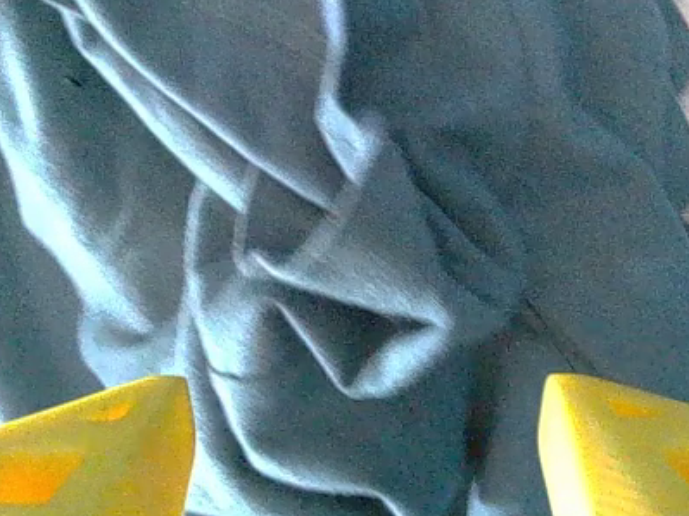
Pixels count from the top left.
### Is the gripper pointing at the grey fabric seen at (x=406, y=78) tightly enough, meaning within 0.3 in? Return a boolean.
false

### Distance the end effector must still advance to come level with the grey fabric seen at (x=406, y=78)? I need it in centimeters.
About 8.8 cm, forward only.

